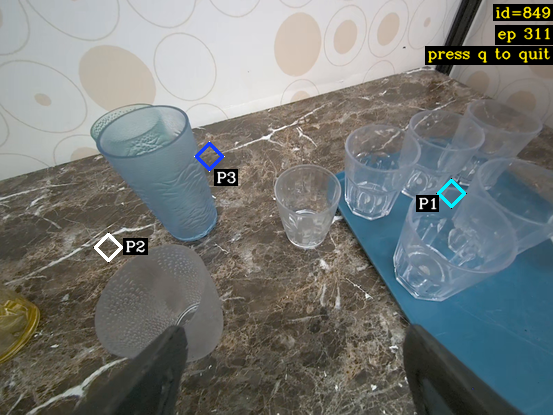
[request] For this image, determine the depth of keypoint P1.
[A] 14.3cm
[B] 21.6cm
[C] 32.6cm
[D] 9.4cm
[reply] B
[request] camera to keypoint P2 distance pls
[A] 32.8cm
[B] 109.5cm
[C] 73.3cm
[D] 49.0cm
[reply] A
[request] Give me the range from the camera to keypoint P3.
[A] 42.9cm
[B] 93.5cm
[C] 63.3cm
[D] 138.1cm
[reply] A
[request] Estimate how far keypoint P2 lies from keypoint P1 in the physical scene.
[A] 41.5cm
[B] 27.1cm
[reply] A
